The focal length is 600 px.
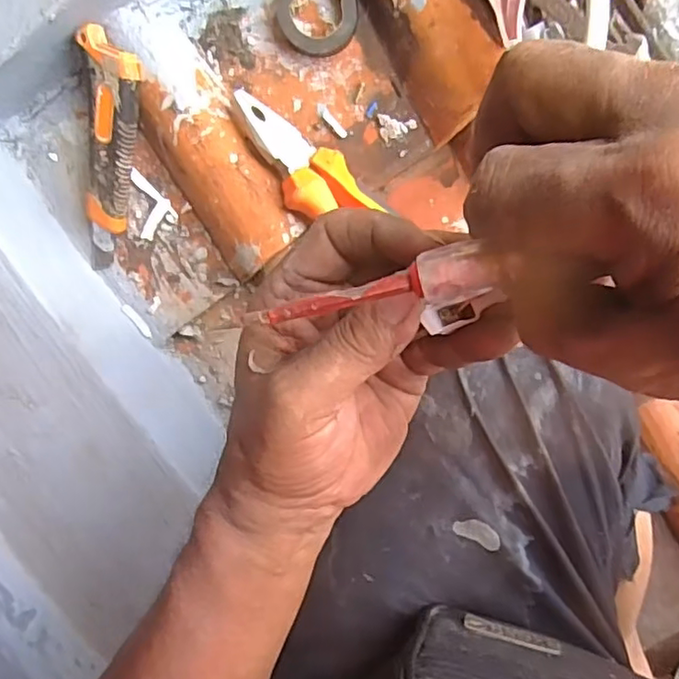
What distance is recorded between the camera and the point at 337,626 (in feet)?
1.140

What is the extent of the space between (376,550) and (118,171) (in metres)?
0.308

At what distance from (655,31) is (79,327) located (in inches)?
16.68

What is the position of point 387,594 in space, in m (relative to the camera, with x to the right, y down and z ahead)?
(0.027, 0.144, 0.343)

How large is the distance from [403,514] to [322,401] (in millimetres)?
144

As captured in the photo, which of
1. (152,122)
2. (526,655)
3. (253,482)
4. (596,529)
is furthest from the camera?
(152,122)

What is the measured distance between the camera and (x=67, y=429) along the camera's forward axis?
0.428 meters

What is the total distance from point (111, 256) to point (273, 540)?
0.291 metres

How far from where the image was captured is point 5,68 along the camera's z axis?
390mm

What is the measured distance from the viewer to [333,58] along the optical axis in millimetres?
431

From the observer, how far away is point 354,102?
0.437 meters

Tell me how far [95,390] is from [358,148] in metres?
0.254

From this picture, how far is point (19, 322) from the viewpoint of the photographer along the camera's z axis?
413mm

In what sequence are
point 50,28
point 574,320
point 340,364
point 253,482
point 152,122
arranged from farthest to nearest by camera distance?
point 152,122 → point 50,28 → point 253,482 → point 340,364 → point 574,320

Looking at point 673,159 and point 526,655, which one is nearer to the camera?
point 673,159

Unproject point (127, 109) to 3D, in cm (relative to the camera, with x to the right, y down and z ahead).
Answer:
(-14.3, -15.6, 41.1)

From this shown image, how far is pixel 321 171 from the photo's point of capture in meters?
0.419

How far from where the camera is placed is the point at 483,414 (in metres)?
0.333

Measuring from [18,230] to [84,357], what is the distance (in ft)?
0.338

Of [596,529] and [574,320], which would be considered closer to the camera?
[574,320]

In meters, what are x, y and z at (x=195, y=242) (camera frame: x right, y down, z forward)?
(-0.110, -0.075, 0.464)

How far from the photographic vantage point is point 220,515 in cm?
26.7
